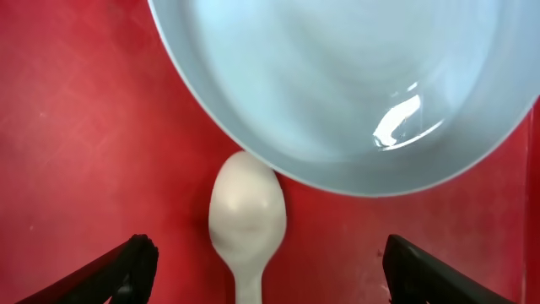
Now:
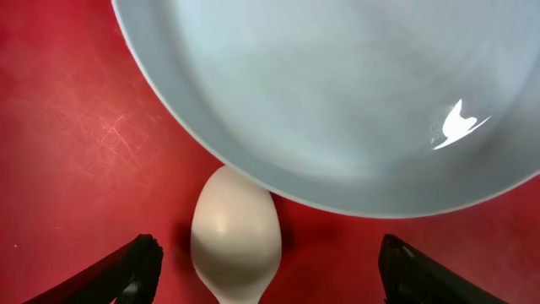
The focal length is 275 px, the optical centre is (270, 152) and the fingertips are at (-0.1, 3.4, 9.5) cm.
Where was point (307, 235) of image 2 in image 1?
[306, 210]
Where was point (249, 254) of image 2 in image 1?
[258, 227]
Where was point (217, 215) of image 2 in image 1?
[231, 196]
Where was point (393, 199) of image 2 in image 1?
[363, 181]
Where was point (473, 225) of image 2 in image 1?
[428, 203]
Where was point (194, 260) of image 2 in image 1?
[211, 235]
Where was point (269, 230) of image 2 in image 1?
[275, 207]
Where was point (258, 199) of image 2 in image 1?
[266, 181]
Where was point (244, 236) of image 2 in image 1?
[254, 212]
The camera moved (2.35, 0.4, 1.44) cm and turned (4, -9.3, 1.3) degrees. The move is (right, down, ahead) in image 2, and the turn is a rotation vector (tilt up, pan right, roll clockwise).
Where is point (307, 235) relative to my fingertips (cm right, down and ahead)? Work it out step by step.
In image 1: (306, 210)
Lens distortion: small
With the camera's turn undone = (306, 210) rotated by (-4, 9.3, -1.3) degrees = (356, 232)
Shift in x = 356 - 307 = 49 px
Pixels from centre = 356 - 270 = 86 px
Depth = (focal length · move right - pixels from centre · move ahead) / shift = (275 · 2.35 - 86 · 1.44) / 49 = (646.25 - 123.84) / 49 = 522.41 / 49 = 10.7 cm
Right of the camera = (x - centre x) · depth / focal length = (307 - 270) · 10.7 / 275 = 1.4 cm
Down from the camera = (y - centre y) · depth / focal length = (235 - 152) · 10.7 / 275 = 3.2 cm
From the fingertips = (right, down, depth) - fingertips = (1.4, 3.2, 10.7) - (-0.1, 3.4, 9.5) = (1.5, -0.2, 1.2) cm
Would the fingertips close on that exact spot? maybe
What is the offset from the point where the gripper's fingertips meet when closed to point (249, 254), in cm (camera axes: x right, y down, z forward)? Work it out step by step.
In image 1: (258, 227)
Lens distortion: small
With the camera's turn undone = (258, 227) rotated by (-4, 9.3, -1.3) degrees = (305, 248)
Shift in x = 305 - 249 = 56 px
Pixels from centre = 305 - 270 = 35 px
Depth = (focal length · move right - pixels from centre · move ahead) / shift = (275 · 2.35 - 35 · 1.44) / 56 = (646.25 - 50.4) / 56 = 595.85 / 56 = 10.6 cm
Right of the camera = (x - centre x) · depth / focal length = (249 - 270) · 10.6 / 275 = -0.8 cm
Down from the camera = (y - centre y) · depth / focal length = (254 - 152) · 10.6 / 275 = 3.9 cm
From the fingertips = (right, down, depth) - fingertips = (-0.8, 3.9, 10.6) - (-0.1, 3.4, 9.5) = (-0.7, 0.5, 1.1) cm
Would the fingertips close on that exact spot? maybe
